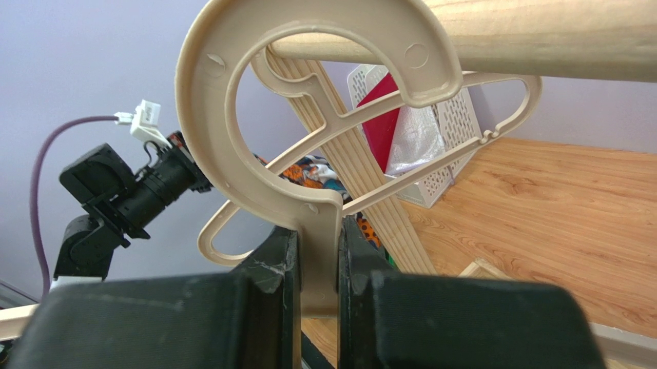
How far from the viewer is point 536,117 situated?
759 millimetres

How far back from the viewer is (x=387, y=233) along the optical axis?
0.436m

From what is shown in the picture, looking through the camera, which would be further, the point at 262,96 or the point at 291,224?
the point at 262,96

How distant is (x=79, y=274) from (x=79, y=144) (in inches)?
14.59

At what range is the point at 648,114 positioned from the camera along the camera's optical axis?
59.4 cm

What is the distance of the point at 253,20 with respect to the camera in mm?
90

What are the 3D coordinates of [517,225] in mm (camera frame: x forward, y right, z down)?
(671, 395, 85)

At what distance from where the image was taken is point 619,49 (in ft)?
0.232

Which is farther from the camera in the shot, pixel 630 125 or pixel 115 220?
pixel 630 125

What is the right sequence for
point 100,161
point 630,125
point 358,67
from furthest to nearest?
point 358,67 → point 630,125 → point 100,161

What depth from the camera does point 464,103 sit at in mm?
811

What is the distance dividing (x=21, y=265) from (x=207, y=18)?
0.850 m

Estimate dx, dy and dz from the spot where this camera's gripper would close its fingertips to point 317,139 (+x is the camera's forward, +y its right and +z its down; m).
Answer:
(0.193, -0.006, -0.062)

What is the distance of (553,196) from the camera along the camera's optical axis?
67.4 cm

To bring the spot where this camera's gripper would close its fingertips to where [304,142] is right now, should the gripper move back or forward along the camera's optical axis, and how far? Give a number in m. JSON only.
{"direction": "forward", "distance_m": 0.193}

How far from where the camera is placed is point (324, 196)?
11.4 centimetres

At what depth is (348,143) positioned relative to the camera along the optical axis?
1.178ft

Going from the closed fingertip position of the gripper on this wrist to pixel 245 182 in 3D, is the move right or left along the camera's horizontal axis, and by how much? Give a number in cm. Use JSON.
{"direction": "left", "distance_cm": 2.5}

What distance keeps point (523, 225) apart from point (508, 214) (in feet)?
0.135

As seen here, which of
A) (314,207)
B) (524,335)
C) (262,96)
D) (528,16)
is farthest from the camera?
(262,96)

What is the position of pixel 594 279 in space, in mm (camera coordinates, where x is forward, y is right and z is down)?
(535, 442, 157)

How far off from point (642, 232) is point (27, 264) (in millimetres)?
1150

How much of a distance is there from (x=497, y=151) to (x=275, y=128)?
58.1cm

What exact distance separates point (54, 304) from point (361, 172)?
1.161 feet

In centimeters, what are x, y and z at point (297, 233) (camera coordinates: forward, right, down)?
(11.5, -0.9, 1.7)

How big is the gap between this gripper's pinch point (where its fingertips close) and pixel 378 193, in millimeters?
237
